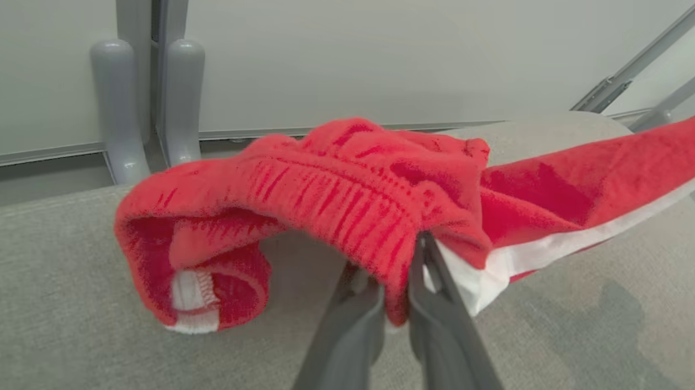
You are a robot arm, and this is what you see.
please estimate depth for the surface at x=444, y=28
Answer:
22.7 in
What's the depth to the surface at x=291, y=327?
Answer:
9.1 in
In terms of depth, which comes first from the camera: the surface at x=468, y=6 or the surface at x=21, y=71?
Answer:
the surface at x=21, y=71
Estimate the camera's range to the surface at x=220, y=118.
Answer:
23.5 in
Distance from camera to the surface at x=519, y=342 minus distance to the surface at x=144, y=336: what is it?
Answer:
2.3 in
